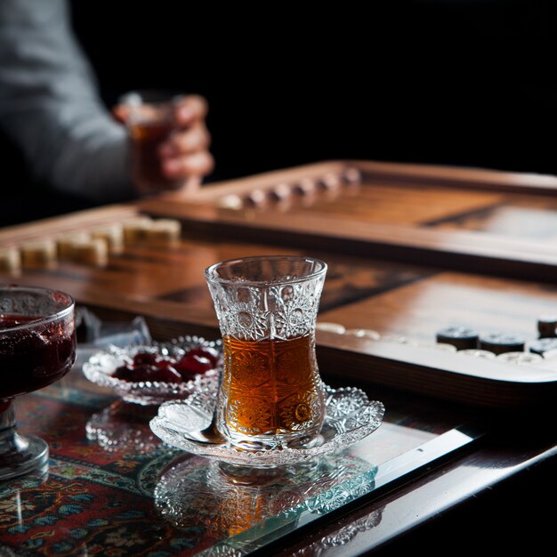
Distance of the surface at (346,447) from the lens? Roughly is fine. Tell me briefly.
Roughly 703 mm.
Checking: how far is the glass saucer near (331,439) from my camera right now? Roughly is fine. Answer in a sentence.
It's about 698 mm away.
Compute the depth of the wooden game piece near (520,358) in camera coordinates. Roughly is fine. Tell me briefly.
Around 810 mm.
